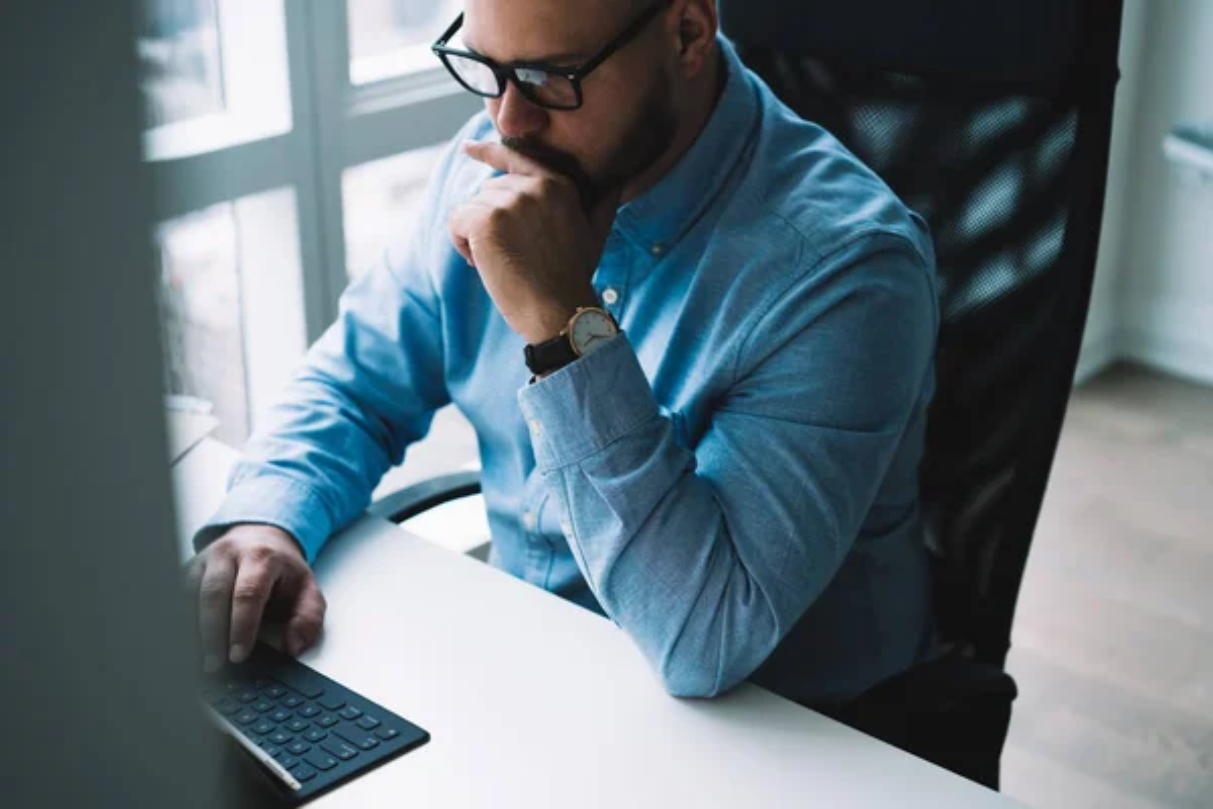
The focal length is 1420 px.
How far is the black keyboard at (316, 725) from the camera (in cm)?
103.6
